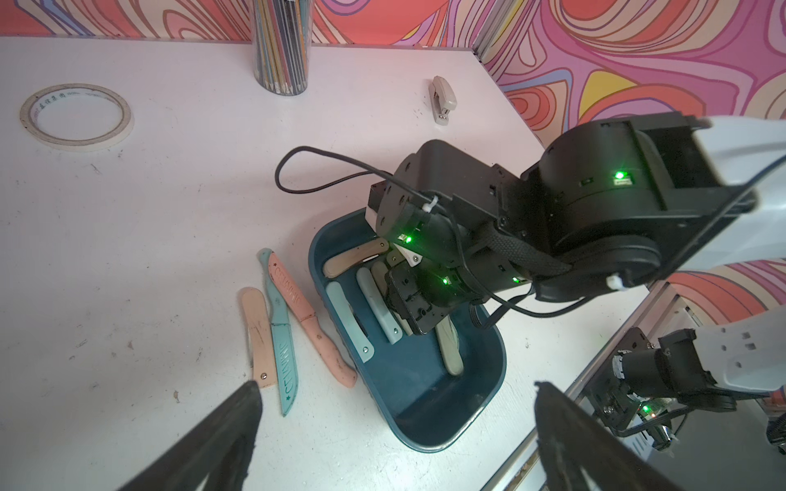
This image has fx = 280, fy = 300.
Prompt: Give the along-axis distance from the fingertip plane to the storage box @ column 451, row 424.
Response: 0.103 m.

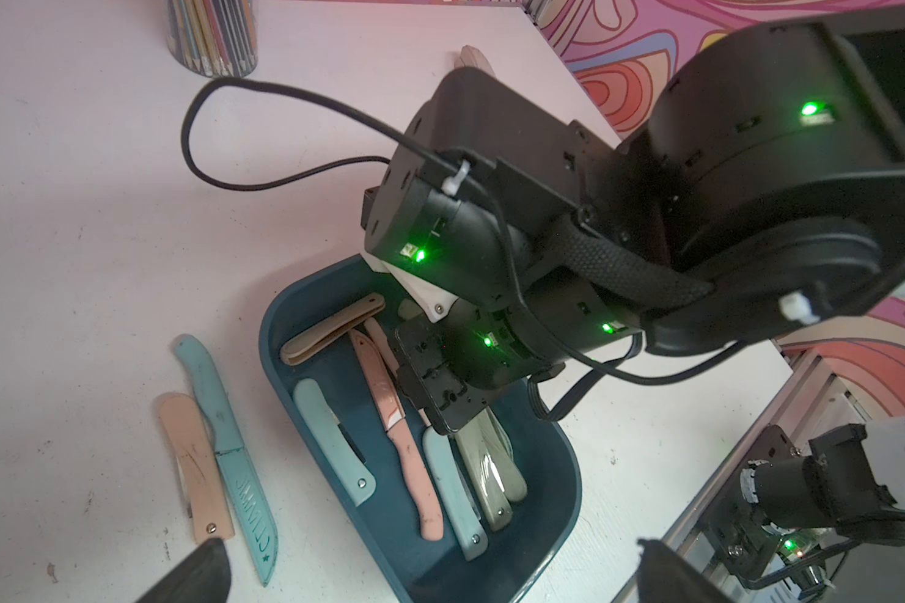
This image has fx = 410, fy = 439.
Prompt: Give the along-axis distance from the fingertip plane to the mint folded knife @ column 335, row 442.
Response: 0.170 m.

